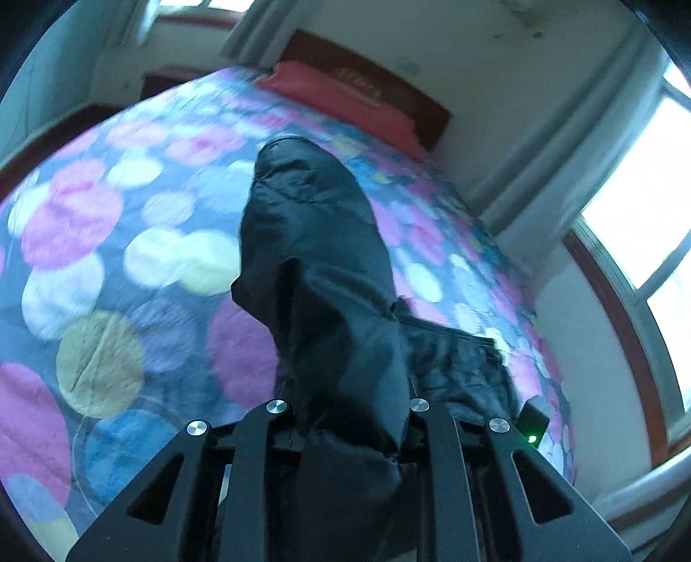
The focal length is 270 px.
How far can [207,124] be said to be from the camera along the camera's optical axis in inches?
19.57

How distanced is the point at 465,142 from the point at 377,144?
68.1 centimetres

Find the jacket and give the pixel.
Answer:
(319, 259)

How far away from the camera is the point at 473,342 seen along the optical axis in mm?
406

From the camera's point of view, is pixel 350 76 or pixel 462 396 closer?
pixel 462 396

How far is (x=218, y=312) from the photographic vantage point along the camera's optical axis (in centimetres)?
26.4

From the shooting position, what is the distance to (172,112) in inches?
18.01

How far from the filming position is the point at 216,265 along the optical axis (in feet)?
0.974

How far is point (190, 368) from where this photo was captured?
0.695 feet

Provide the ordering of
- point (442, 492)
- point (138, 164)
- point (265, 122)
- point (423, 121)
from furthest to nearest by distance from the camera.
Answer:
point (423, 121), point (265, 122), point (138, 164), point (442, 492)

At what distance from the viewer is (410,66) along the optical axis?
1242 millimetres

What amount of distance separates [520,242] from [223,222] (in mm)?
941

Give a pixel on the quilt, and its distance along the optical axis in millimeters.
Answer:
[129,241], 238 millimeters

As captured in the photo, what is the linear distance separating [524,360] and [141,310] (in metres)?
0.801

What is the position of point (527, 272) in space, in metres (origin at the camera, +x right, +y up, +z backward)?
(0.673, 0.069, -0.828)

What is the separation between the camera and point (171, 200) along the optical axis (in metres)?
0.312

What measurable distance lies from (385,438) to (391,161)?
1.090 metres

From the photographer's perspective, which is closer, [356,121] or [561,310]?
[561,310]

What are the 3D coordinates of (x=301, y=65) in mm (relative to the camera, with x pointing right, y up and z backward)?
(-265, 1269, -1076)
